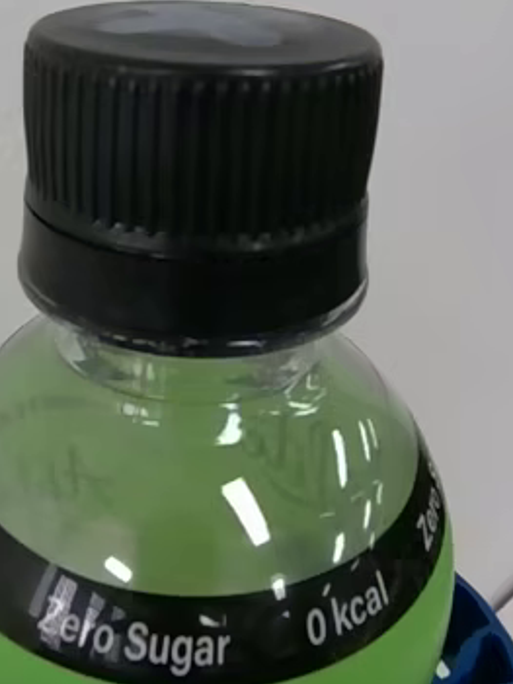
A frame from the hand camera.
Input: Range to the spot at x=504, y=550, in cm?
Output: 54.4 cm
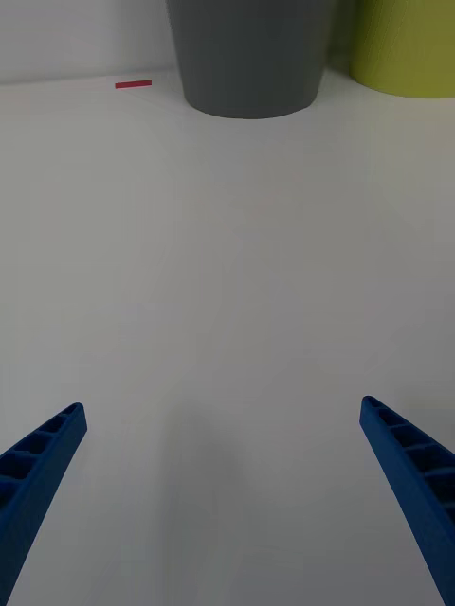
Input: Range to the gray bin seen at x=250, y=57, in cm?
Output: 34.1 cm
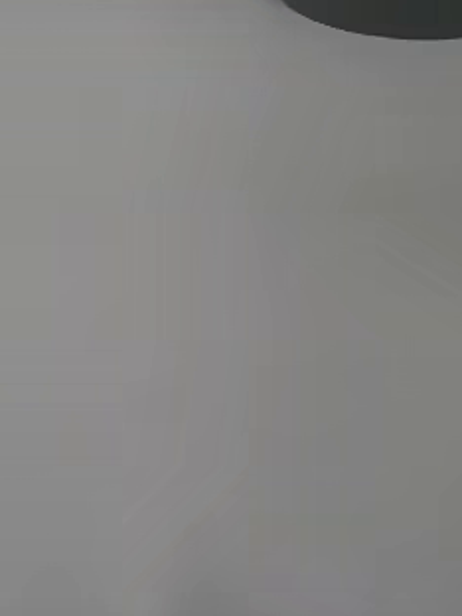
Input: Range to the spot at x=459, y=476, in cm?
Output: 21.5 cm
